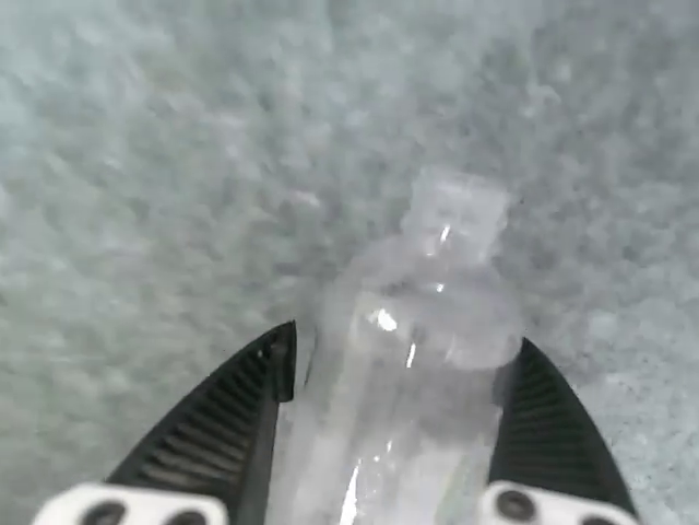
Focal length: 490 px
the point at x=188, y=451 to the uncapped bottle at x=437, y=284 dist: 2.6 inches.
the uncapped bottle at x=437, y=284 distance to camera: 4.7 inches.
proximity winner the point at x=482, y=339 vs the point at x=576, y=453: The point at x=576, y=453.
